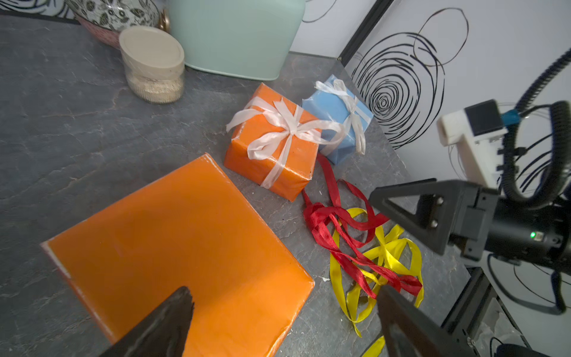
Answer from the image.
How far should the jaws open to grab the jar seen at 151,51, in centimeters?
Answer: Approx. 8.2 centimeters.
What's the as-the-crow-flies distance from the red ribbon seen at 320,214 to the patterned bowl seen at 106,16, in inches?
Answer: Approx. 19.2 inches.
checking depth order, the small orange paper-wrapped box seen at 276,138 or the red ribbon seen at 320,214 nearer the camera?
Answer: The small orange paper-wrapped box.
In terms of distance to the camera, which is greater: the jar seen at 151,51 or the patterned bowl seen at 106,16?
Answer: The patterned bowl.
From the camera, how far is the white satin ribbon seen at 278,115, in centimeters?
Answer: Approx. 31.9 centimeters.
